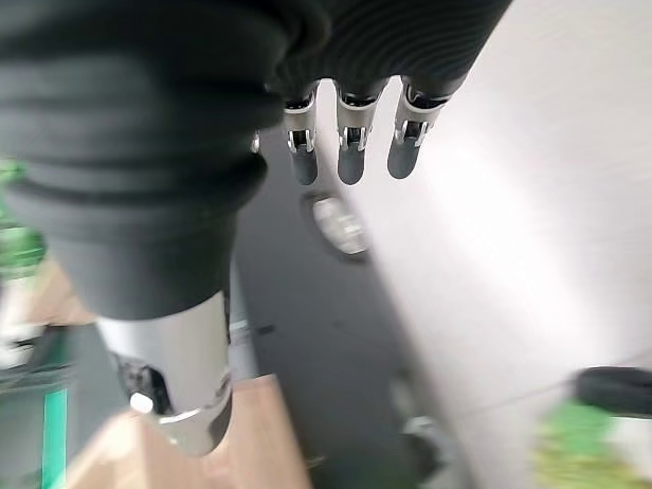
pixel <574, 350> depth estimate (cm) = 56.7
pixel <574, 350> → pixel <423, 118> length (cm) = 60.2
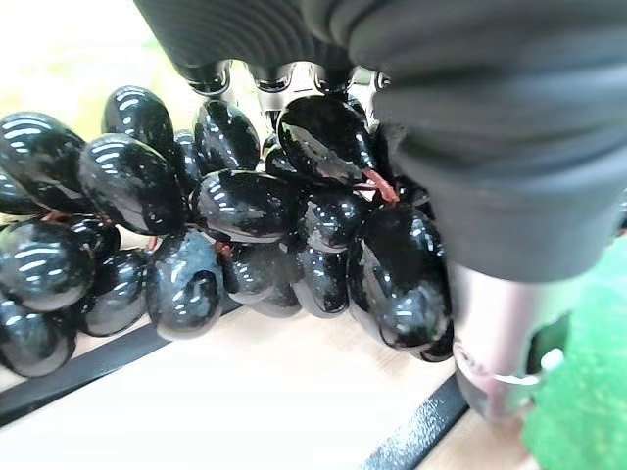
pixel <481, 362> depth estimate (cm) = 7.1
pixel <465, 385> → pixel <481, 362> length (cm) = 1.0
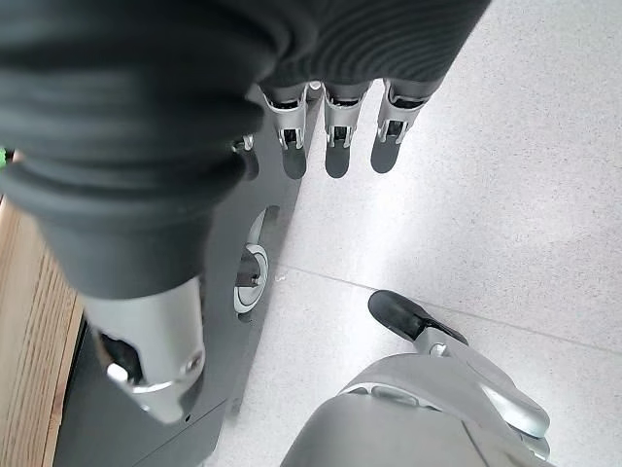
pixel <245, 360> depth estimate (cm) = 65.5
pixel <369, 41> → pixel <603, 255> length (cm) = 69.9
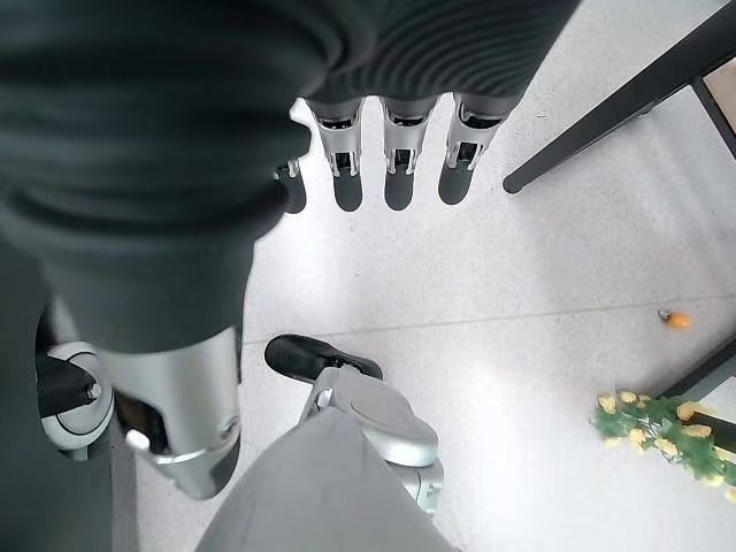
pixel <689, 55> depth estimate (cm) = 29.5
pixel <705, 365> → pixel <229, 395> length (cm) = 83.9
